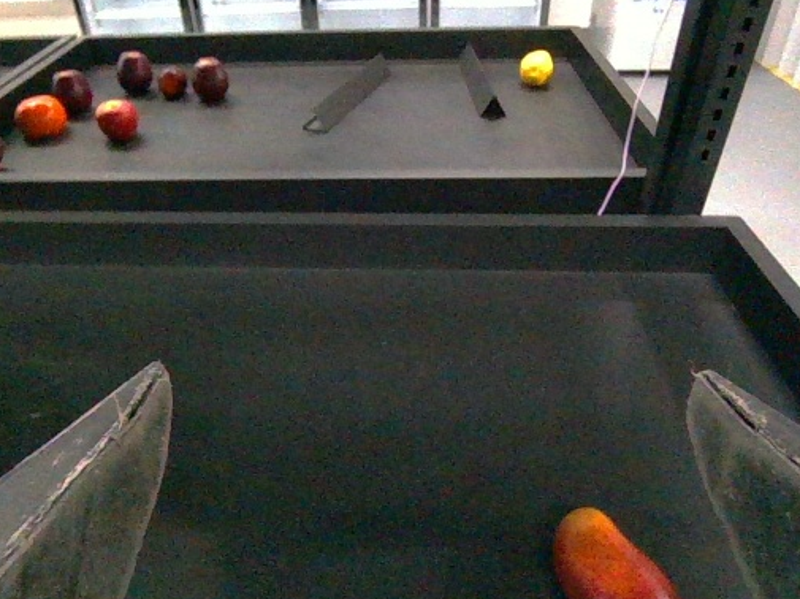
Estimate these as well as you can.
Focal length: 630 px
Operator: If we only count the gripper's forward direction, how far is the oblong fruit seen at column 605, row 569 from the fingertips? Reply in plain English.
Robot: Counting only the direction the gripper points, the oblong fruit seen at column 605, row 569 is ahead of the jaw tips by 191 millimeters.
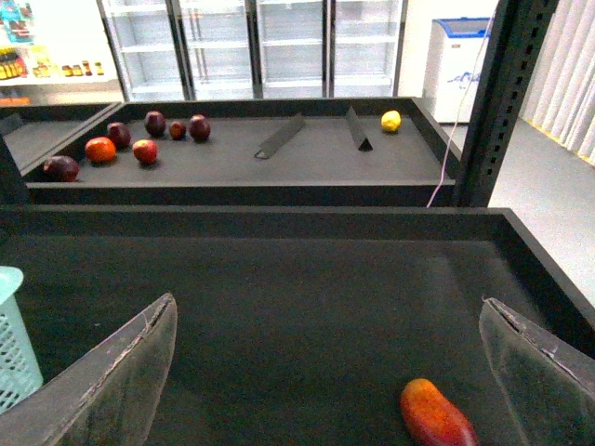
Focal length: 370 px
Operator: If we only count the gripper's forward direction, how far is the orange-red oblong fruit seen at column 434, row 418 from the fingertips? Reply in plain English.
Robot: Counting only the direction the gripper points, the orange-red oblong fruit seen at column 434, row 418 is ahead of the jaw tips by 186 millimeters.
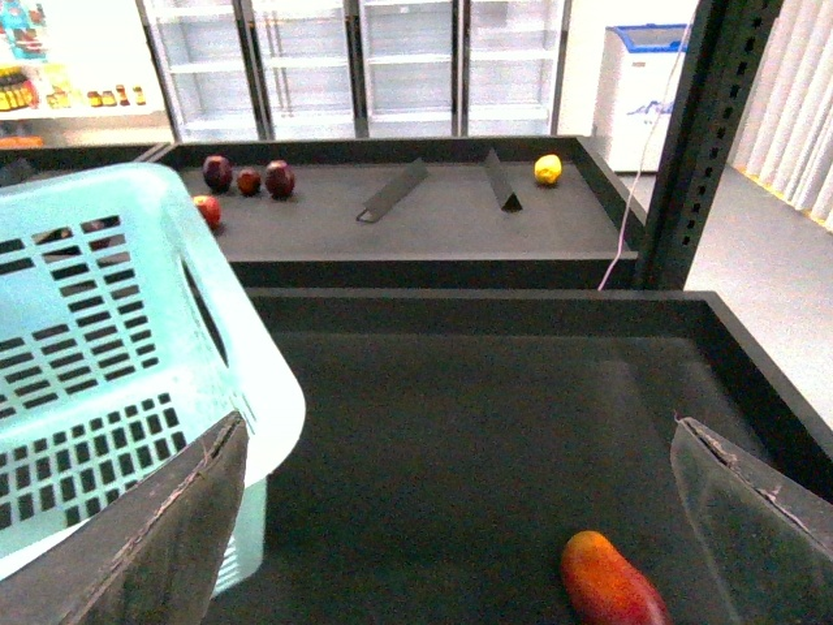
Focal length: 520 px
Operator: If we only count the gripper's forward direction, how far is the orange-red fruit seen at column 612, row 583 from the fingertips? Reply in plain English.
Robot: Counting only the direction the gripper points, the orange-red fruit seen at column 612, row 583 is ahead of the jaw tips by 187 millimeters.
